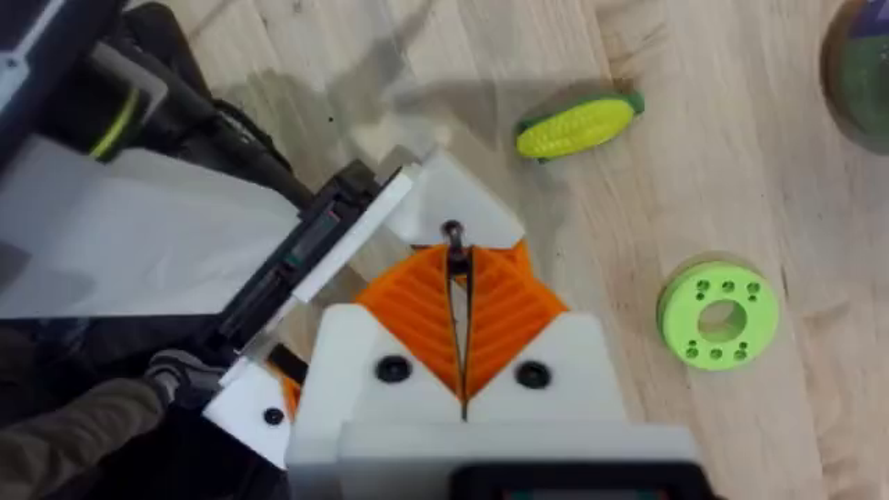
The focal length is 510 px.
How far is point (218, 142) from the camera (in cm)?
22.0
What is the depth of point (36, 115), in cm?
10.2
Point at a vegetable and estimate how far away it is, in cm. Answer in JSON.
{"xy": [577, 128], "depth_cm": 35.6}
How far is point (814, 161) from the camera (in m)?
0.39
